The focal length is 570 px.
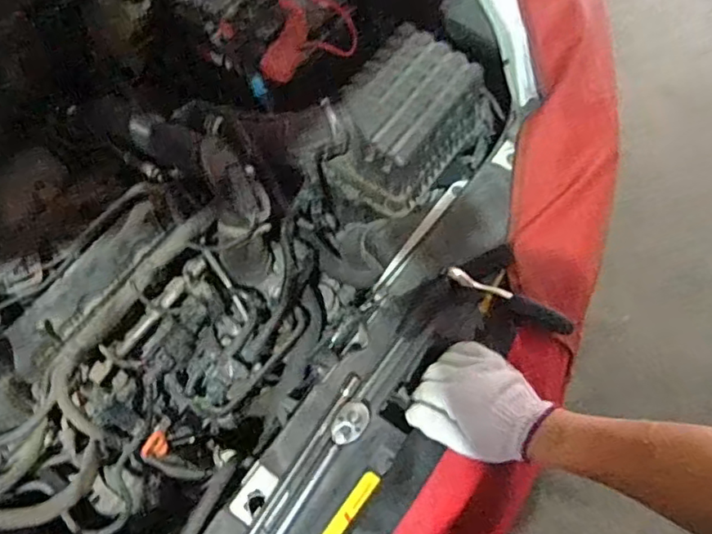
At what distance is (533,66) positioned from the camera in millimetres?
855

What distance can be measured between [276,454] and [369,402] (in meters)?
0.118

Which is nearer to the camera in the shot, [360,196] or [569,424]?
[569,424]

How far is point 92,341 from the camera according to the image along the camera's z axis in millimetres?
714

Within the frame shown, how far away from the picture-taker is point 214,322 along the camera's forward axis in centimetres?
84.9

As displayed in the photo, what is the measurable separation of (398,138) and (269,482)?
501 mm

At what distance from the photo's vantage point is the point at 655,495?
487 mm

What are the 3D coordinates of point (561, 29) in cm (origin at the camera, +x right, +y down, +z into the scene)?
(28.0, -32.8, 84.7)

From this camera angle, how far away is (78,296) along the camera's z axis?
30.03 inches

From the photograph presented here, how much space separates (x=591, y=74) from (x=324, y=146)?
38.1 cm

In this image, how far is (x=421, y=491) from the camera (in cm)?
58.6

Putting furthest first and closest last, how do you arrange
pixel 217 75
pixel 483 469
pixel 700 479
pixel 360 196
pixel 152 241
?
1. pixel 217 75
2. pixel 360 196
3. pixel 152 241
4. pixel 483 469
5. pixel 700 479

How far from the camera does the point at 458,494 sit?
0.586 metres

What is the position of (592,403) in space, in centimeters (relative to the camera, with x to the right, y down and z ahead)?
(69.1, 41.1, 175.0)

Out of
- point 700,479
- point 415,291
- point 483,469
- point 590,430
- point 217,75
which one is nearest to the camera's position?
point 700,479

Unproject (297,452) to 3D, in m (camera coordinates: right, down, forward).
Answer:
(-0.064, 0.202, 0.600)

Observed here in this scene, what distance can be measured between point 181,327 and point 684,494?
1.964ft

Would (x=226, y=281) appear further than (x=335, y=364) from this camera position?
Yes

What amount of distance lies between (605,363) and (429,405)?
4.223ft

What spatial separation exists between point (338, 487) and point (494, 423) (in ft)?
0.569

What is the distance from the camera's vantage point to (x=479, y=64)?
921 millimetres

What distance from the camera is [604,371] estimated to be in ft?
5.653

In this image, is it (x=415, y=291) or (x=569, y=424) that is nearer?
(x=569, y=424)
